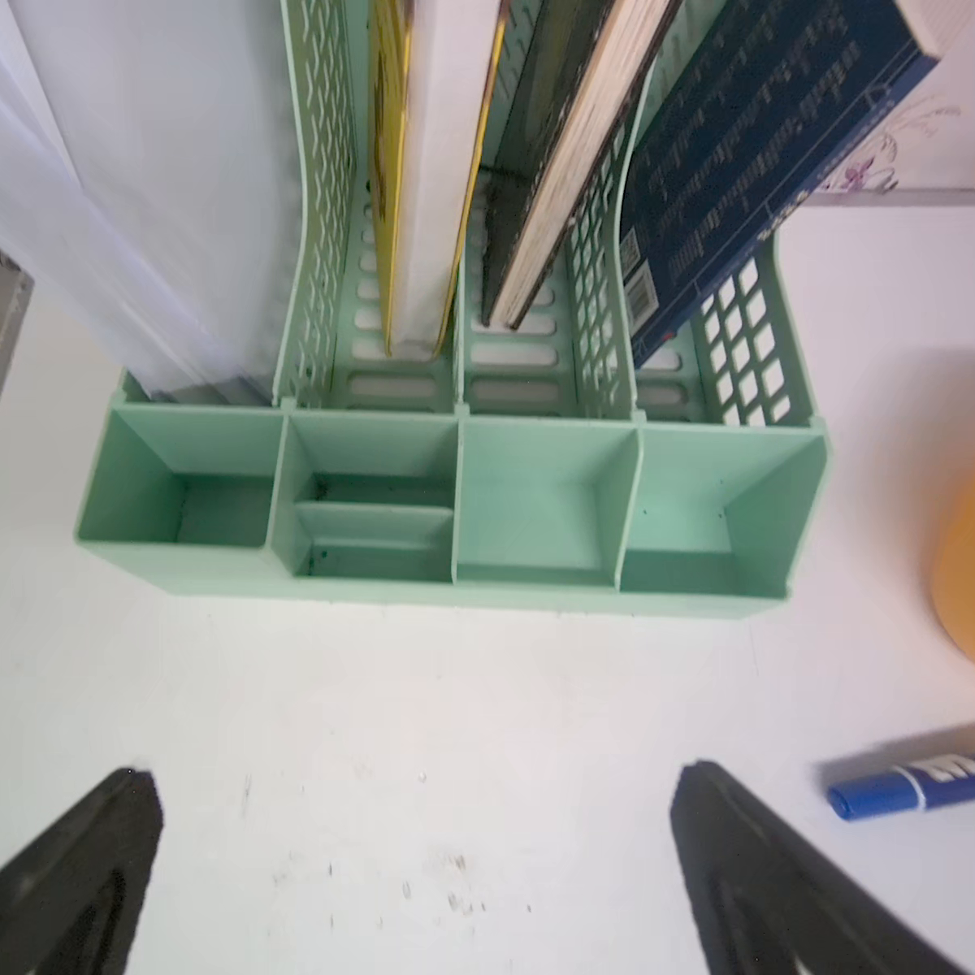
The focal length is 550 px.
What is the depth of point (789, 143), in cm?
23.3
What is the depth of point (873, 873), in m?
0.256
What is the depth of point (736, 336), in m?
0.301
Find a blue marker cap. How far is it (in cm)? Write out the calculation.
Position in the image: (884, 794)
Edge pixels: (830, 802), (915, 787)
Size in the image = √((915 - 830)² + (802 - 787)²) = 86 px
Physical size ≈ 4.0 cm
Depth = focal length · physical size / size in the image = 550 · 4.0 / 86 = 25.6 cm
